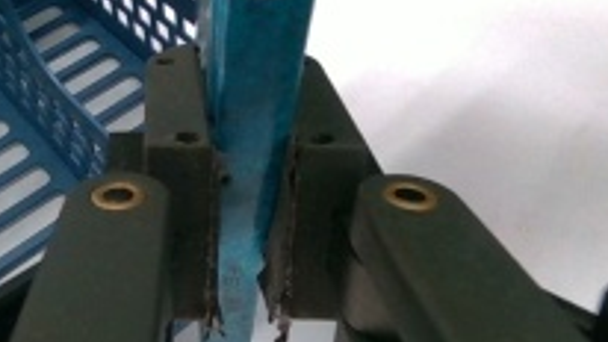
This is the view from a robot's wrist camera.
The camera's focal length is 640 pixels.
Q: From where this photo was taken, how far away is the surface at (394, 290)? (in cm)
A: 7.1 centimetres
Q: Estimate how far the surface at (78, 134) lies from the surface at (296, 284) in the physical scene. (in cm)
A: 21.6 centimetres
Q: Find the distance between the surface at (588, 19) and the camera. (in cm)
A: 45.1 centimetres
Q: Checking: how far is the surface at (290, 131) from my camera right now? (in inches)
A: 3.6 inches
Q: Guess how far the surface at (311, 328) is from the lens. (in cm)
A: 31.0 centimetres
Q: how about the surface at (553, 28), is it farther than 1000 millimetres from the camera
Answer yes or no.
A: No
